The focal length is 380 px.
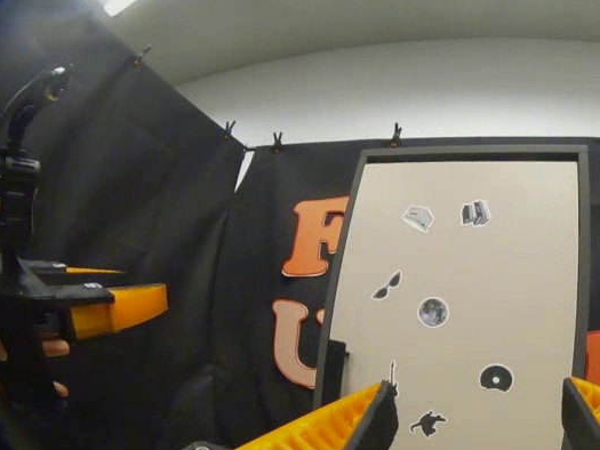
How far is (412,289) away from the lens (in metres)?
0.52

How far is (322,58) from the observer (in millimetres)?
2115

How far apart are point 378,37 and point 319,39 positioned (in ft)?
1.25

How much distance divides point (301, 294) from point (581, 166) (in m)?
0.84

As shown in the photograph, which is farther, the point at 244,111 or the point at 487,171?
the point at 244,111

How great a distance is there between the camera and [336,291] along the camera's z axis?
584 mm

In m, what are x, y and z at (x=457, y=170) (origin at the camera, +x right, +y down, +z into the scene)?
(0.248, -0.100, 0.540)

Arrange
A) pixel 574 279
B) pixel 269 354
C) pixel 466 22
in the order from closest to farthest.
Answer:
pixel 574 279, pixel 269 354, pixel 466 22

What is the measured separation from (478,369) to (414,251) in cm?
22.0

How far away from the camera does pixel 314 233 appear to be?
3.708ft

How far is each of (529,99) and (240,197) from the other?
140.4 centimetres

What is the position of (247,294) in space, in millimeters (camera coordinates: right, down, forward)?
(-182, 241, 1165)

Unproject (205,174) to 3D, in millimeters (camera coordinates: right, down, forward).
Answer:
(-382, -208, 1389)

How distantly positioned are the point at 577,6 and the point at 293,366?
2.24 m

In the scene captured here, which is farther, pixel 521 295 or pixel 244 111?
pixel 244 111

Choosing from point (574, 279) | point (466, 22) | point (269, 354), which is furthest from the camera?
point (466, 22)

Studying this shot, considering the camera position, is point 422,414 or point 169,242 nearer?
point 422,414

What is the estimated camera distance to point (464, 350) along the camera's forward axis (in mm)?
435

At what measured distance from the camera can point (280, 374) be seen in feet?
3.33

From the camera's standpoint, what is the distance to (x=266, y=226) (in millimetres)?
1235

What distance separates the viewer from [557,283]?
0.39 metres

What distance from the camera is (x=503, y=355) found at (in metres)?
0.40

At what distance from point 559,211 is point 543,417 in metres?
0.34
